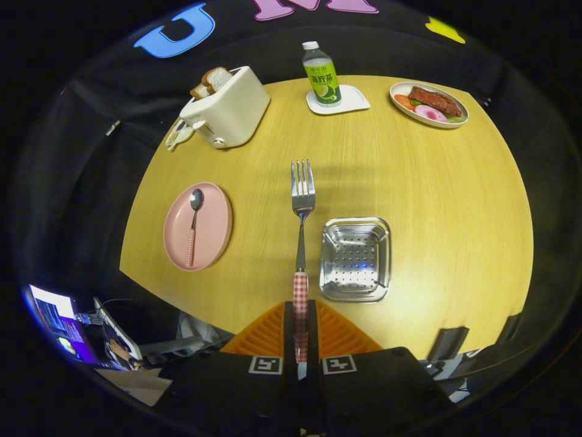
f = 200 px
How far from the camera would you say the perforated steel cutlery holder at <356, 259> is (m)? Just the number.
0.265
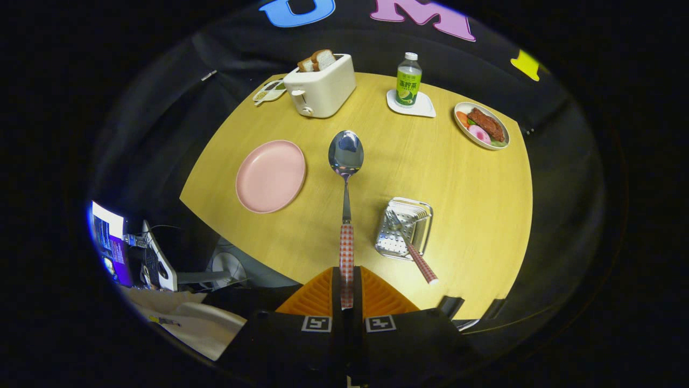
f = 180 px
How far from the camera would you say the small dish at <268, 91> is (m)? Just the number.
0.547
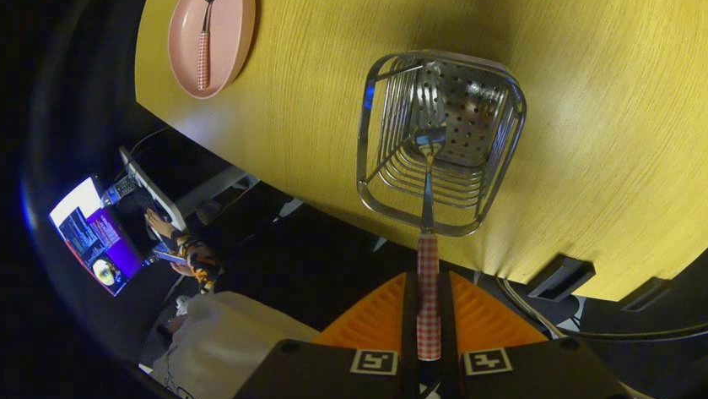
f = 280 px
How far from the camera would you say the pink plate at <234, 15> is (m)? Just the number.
0.236
